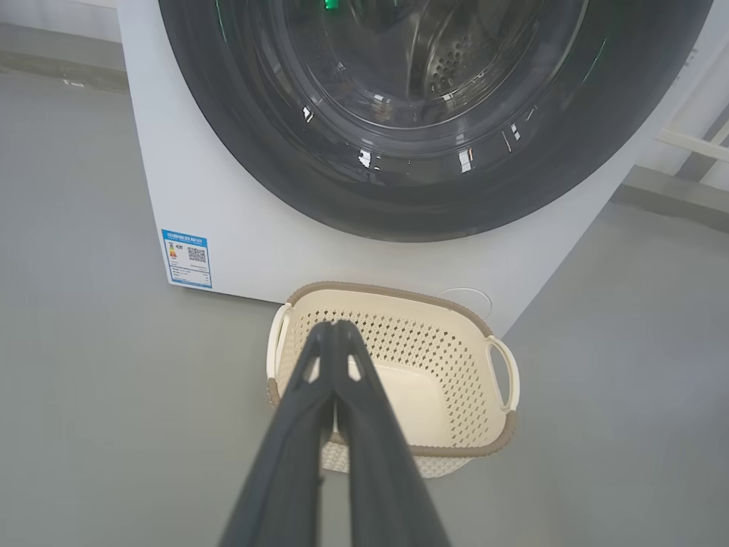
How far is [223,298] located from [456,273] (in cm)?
37.6

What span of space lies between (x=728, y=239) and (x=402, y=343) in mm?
1387

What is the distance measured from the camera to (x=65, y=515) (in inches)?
14.16

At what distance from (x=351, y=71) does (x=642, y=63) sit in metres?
0.268

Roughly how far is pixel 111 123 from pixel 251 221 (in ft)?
2.482

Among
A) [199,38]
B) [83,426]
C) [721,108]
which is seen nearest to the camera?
[199,38]

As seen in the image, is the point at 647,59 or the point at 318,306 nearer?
the point at 647,59

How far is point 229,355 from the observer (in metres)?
0.538

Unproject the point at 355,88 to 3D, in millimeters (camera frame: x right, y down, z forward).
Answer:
(-9, -203, 403)

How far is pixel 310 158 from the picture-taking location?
40.1 centimetres

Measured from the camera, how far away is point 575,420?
581 mm

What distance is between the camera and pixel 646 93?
337 millimetres

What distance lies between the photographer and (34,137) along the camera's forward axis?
2.689ft

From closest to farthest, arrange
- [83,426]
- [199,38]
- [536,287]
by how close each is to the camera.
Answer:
[199,38]
[83,426]
[536,287]

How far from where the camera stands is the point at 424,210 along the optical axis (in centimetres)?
42.2

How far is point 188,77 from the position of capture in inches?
13.41

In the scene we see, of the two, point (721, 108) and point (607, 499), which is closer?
point (607, 499)

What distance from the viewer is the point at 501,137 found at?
399 mm

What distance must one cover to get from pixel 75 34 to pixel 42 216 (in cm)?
79.6

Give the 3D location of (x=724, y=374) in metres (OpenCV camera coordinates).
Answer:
(0.705, 0.199, 0.735)

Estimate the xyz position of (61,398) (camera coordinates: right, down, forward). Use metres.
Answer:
(-0.381, 0.158, 0.440)

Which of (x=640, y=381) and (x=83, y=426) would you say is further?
(x=640, y=381)

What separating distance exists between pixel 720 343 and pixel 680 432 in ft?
1.130
